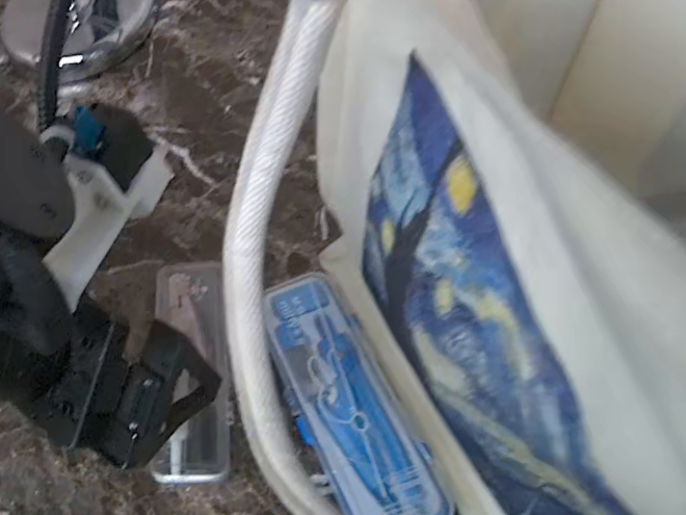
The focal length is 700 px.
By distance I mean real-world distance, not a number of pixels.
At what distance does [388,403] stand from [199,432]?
10.5 centimetres

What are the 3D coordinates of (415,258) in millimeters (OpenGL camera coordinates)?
(23, -1, -287)

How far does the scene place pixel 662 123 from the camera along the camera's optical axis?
394 millimetres

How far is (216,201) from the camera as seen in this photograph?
50.3 cm

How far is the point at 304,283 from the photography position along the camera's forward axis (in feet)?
1.48

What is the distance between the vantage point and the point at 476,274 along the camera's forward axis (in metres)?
0.25

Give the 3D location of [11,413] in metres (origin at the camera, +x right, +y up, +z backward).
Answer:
(-0.205, -0.091, -0.400)

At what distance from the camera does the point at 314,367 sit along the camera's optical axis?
0.41 meters

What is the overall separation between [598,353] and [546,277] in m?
0.02

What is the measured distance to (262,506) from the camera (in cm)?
37.9

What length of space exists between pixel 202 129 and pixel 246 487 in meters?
0.27

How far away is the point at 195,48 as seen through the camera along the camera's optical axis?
59.7 centimetres

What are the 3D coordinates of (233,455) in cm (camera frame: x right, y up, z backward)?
(-6.1, -10.5, -39.4)

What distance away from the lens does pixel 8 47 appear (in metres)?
0.58

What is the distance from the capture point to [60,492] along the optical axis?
1.225ft
